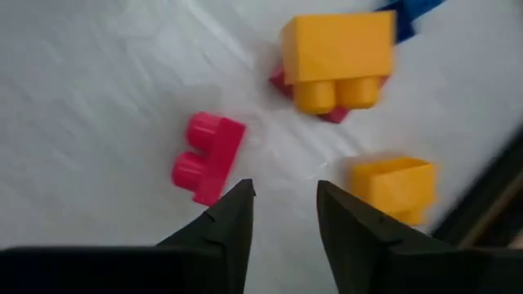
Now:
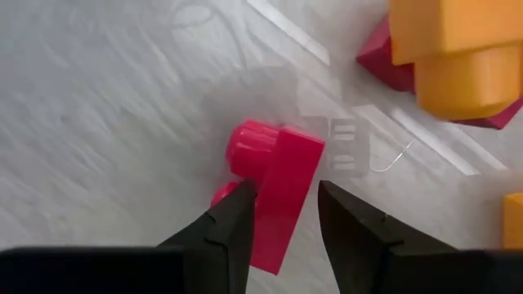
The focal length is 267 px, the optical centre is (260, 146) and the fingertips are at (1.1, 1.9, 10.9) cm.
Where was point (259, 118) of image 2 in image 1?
[207, 111]
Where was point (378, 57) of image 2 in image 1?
[279, 80]
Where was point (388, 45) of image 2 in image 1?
[282, 74]
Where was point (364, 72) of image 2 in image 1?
[274, 87]
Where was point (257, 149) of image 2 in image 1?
[206, 129]
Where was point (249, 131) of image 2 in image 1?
[201, 118]
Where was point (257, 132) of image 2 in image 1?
[207, 119]
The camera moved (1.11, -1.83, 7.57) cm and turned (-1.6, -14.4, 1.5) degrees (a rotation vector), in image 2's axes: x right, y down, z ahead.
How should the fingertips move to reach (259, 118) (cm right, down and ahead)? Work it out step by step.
Same point in image 1: (207, 111)
Lens distortion: small, but the shift is too small to rely on once the turn is undone
Depth: about 14.0 cm
Right of the camera = (x - centre x) * depth / focal length = (259 - 260) * 14.0 / 267 = -0.1 cm
Down from the camera = (y - centre y) * depth / focal length = (118 - 146) * 14.0 / 267 = -1.5 cm
Offset = (right, down, depth) - fingertips = (-0.1, -1.5, 14.0) - (1.1, 1.9, 10.9) = (-1.2, -3.4, 3.1) cm
Between the fingers? no
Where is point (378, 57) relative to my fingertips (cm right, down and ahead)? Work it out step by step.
Same point in image 1: (279, 80)
Lens distortion: small, but the shift is too small to rely on once the turn is undone
Depth: about 11.4 cm
Right of the camera = (x - centre x) * depth / focal length = (378 - 260) * 11.4 / 267 = 5.0 cm
Down from the camera = (y - centre y) * depth / focal length = (57 - 146) * 11.4 / 267 = -3.8 cm
Offset = (right, down, depth) - fingertips = (5.0, -3.8, 11.4) - (1.1, 1.9, 10.9) = (3.9, -5.7, 0.5) cm
Between the fingers? no
